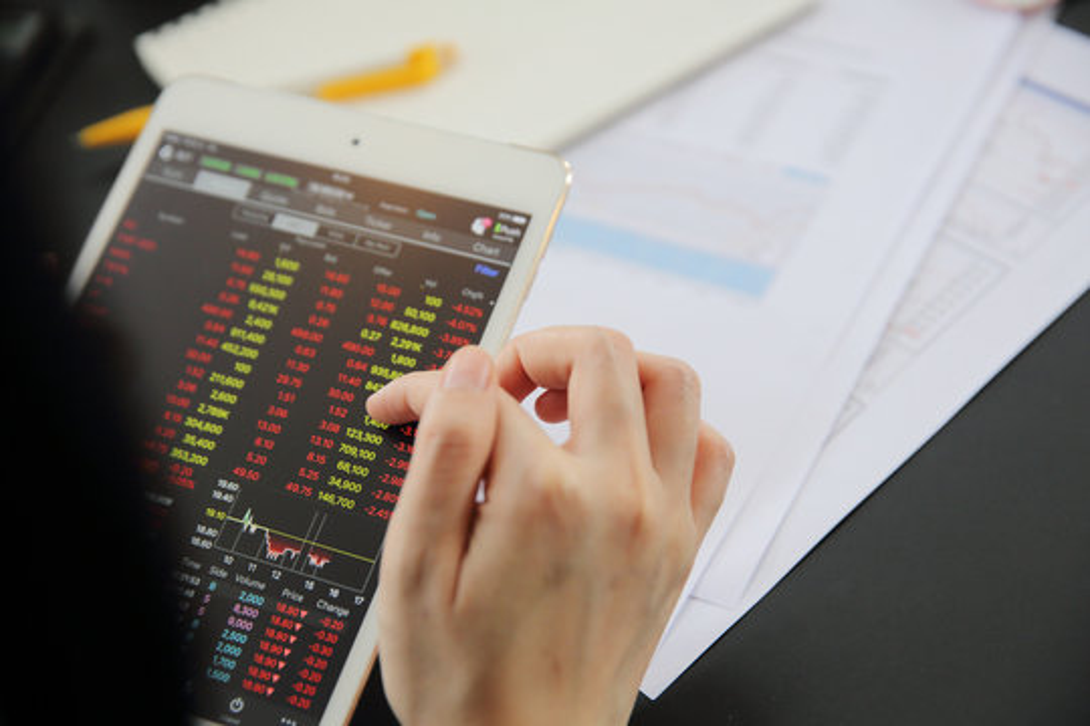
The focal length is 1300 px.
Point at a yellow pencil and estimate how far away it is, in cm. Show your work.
Pixel: (328, 89)
Edge pixels: (77, 138), (453, 57)
Span in pixels = sqrt((453 - 77)^2 + (138 - 57)^2) = 385 px
Real span ≈ 13.0 cm
Distance = focal length * real span / span in pixels = 1300 * 13.0 / 385 = 43.9 cm
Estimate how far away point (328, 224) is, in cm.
35.6
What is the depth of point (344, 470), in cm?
32.8
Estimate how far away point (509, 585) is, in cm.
26.1
